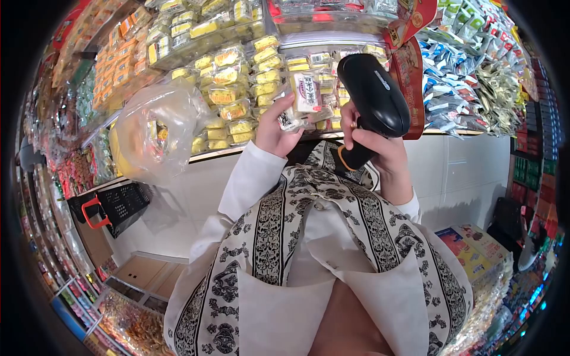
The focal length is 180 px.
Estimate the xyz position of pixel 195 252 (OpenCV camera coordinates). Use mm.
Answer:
(-184, 130, 303)

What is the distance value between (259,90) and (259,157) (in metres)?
0.19

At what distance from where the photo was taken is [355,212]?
20.6 cm

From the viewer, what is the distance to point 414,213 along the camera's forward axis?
27.3cm

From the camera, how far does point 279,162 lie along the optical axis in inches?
12.06

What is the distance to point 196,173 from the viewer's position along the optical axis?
125.8cm

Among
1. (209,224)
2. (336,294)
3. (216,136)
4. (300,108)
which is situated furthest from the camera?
(216,136)

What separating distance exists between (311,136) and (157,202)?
183.3 centimetres

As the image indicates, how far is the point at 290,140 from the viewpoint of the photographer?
0.971 feet

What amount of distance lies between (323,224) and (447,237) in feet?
4.44

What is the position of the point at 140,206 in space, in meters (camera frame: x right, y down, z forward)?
(-1.573, 0.214, 1.422)

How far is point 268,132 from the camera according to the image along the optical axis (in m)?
0.27

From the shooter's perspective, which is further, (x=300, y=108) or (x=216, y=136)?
(x=216, y=136)

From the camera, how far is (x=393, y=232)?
0.20 m

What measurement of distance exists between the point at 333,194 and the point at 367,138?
0.09 m

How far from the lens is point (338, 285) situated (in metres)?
0.16

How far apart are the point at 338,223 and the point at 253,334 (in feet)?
0.51

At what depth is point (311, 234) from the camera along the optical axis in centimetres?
20.2

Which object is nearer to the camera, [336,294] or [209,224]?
[336,294]

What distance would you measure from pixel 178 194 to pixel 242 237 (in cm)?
151.1

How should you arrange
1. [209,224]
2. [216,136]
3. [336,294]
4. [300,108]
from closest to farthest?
[336,294]
[300,108]
[209,224]
[216,136]

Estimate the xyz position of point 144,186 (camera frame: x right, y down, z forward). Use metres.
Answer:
(-1.626, 0.013, 1.566)
